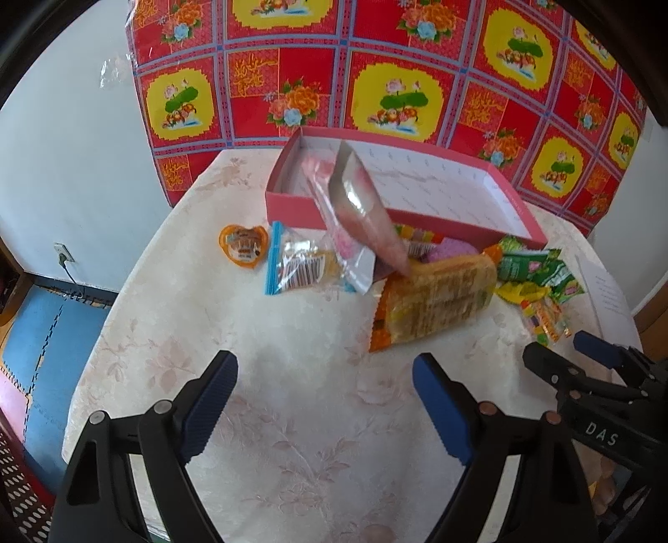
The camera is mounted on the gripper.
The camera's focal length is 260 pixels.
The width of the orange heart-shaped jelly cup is 3.6 centimeters.
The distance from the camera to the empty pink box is 23.5 centimeters.
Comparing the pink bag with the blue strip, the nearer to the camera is the pink bag.
